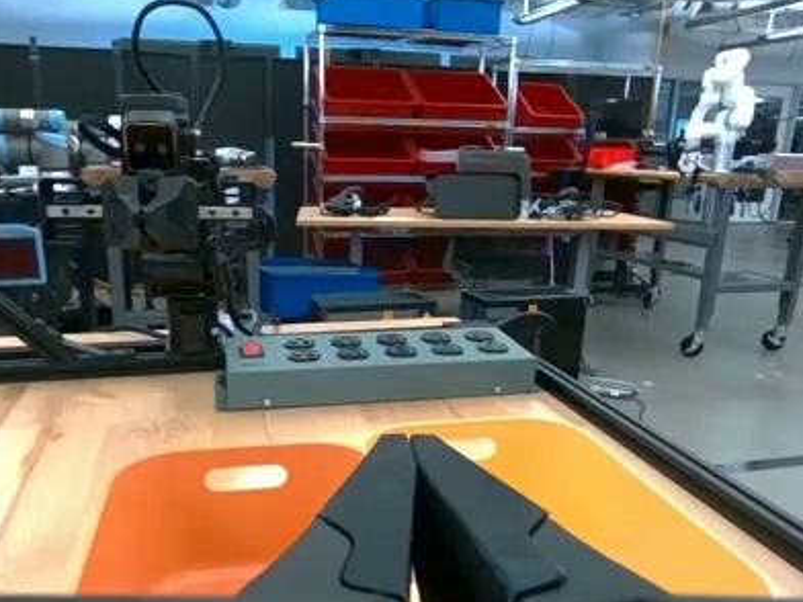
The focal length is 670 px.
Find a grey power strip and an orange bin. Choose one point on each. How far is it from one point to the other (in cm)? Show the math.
Grey power strip: pixel (324, 369), depth ≈ 64.0 cm
Orange bin: pixel (209, 510), depth ≈ 37.9 cm
Difference in the image plane ≈ 9.0 cm
Depth difference = 64.0 − 37.9 = 26.1 cm
Distance = √(difference in the image plane² + depth difference²) = √(9.0² + 26.1²) = 27.6 cm
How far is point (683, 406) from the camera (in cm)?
274.7
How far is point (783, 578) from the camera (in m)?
0.394
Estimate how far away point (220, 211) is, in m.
0.588
